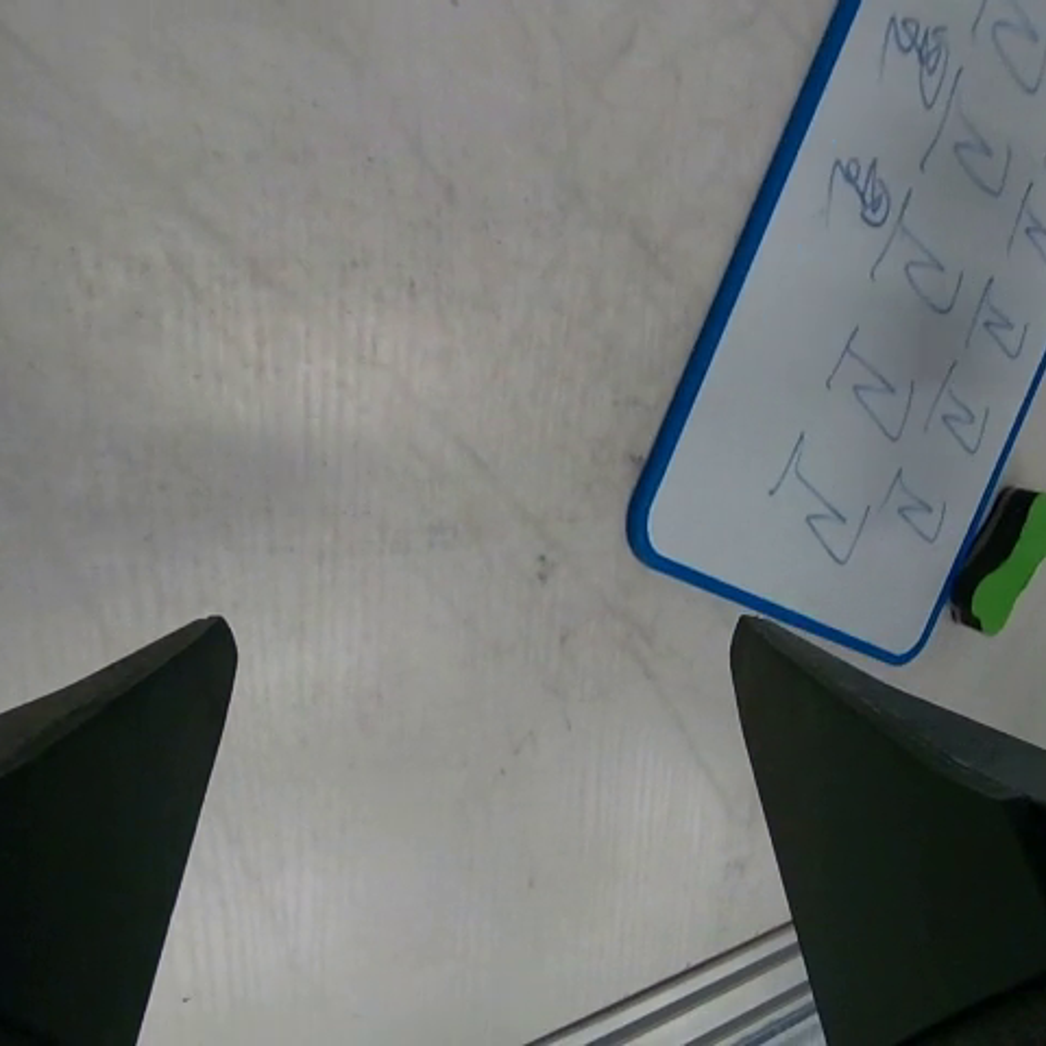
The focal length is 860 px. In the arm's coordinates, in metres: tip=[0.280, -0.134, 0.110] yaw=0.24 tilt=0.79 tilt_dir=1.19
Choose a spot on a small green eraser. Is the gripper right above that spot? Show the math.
Small green eraser: at (1018, 534)
Going straight down, the gripper lands at: (264, 519)
Offset right in the picture ≈ 0.356 m
Offset up in the picture ≈ -0.047 m
Picture right, in the arm's axes = (cos(yaw), sin(yaw)) = (cos(0.24), sin(0.24)) = (0.971, 0.238)
Picture up, in the arm's axes = (-sin(yaw), cos(yaw)) = (-0.238, 0.971)
Move = offset right × picture right + offset up × picture up = 0.356 × (0.971, 0.238) + (-0.047) × (-0.238, 0.971) = (0.357, 0.039) m
Goal = tip + move = (0.280, -0.134) + (0.357, 0.039) = (0.637, -0.095) m
Distance to move = √(0.357² + 0.039²) = 0.359 m
Lined up (within 0.02 m)? 0.359 ≥ 0.02, so no
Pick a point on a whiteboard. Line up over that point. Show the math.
Whiteboard: at (966, 136)
Going straight down, the gripper lands at: (264, 519)
Offset right in the picture ≈ 0.296 m
Offset up in the picture ≈ 0.125 m
Picture right, in the arm's axes = (cos(yaw), sin(yaw)) = (cos(0.24), sin(0.24)) = (0.971, 0.238)
Picture up, in the arm's axes = (-sin(yaw), cos(yaw)) = (-0.238, 0.971)
Move = offset right × picture right + offset up × picture up = 0.296 × (0.971, 0.238) + 0.125 × (-0.238, 0.971) = (0.258, 0.192) m
Goal = tip + move = (0.280, -0.134) + (0.258, 0.192) = (0.538, 0.058) m
Distance to move = √(0.258² + 0.192²) = 0.322 m
Lined up before the move (within 0.02 m)? 0.322 ≥ 0.02, so no
